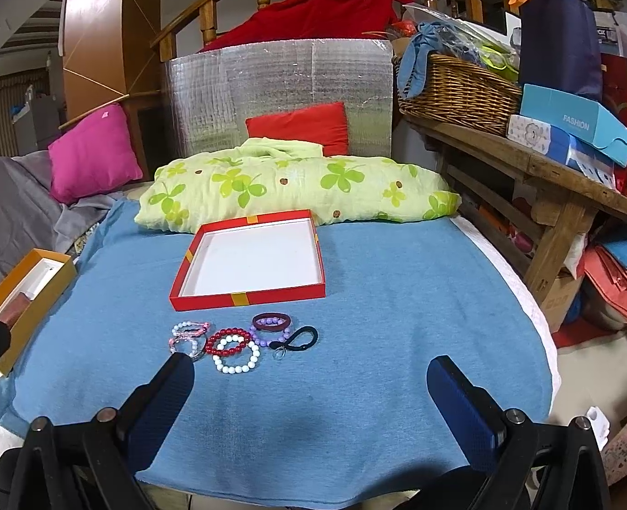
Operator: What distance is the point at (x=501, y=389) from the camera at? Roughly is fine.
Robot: around 29 centimeters
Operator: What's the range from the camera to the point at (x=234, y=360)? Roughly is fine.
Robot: around 36 centimeters
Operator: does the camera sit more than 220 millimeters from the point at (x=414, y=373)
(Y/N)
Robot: Y
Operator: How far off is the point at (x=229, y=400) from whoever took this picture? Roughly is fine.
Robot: around 31 centimeters
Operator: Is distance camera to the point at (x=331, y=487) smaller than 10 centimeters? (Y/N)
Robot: N
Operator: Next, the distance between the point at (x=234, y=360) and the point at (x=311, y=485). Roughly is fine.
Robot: around 19 centimeters
